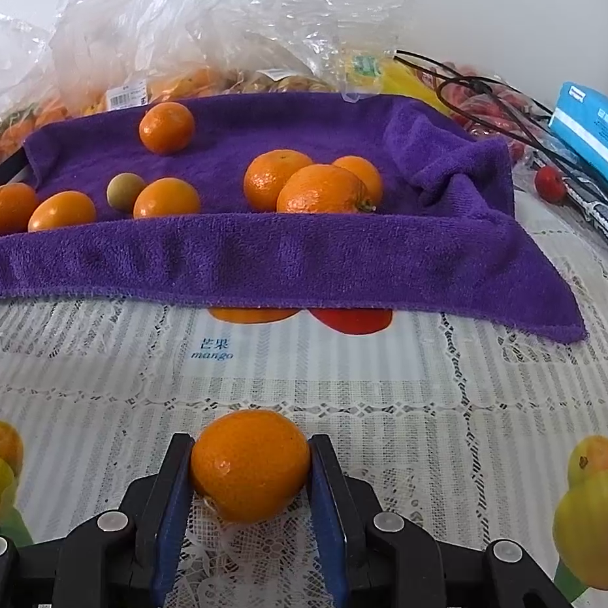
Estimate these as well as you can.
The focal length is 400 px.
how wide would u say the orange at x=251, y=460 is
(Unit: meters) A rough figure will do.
0.03 m

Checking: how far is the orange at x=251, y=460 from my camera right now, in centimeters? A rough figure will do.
10 cm

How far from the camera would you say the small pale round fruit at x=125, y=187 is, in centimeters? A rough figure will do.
22 cm

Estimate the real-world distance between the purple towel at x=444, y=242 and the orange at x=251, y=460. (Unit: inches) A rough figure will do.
4 in

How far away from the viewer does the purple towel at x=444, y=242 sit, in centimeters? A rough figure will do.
14 cm

